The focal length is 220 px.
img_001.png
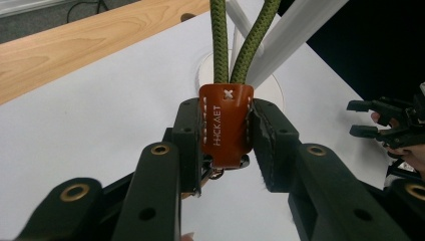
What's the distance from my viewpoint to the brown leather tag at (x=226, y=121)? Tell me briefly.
I'd say 100 mm.
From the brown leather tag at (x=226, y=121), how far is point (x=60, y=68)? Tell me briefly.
~294 mm
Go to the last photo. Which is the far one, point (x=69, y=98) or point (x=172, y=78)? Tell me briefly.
That's point (x=172, y=78).
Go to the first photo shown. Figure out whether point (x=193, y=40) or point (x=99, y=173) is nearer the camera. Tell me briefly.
Point (x=99, y=173) is closer to the camera.
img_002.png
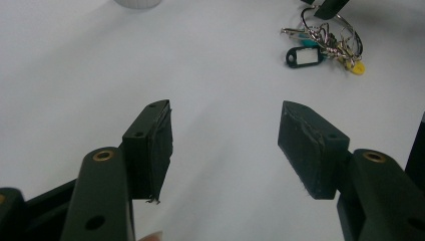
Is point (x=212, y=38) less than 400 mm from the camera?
yes
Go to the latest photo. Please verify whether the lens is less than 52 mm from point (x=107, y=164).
no
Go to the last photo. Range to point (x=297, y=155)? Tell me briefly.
It's about 94 mm away.
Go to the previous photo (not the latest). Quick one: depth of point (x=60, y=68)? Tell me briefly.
It's about 292 mm away.
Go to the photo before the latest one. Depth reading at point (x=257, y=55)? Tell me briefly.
Roughly 152 mm.
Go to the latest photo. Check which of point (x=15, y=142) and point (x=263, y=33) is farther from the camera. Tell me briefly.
It would be point (x=263, y=33).
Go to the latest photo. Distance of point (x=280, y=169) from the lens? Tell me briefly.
Roughly 178 mm from the viewpoint.
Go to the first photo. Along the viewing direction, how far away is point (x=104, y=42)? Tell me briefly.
The camera is 336 mm from point (x=104, y=42).
